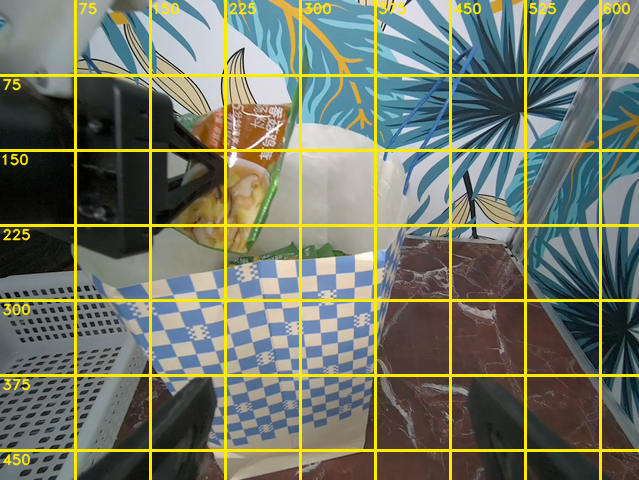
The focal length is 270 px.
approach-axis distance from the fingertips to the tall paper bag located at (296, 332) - 7.6 centimeters
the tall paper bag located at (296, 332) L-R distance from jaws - left: 3.2 centimeters
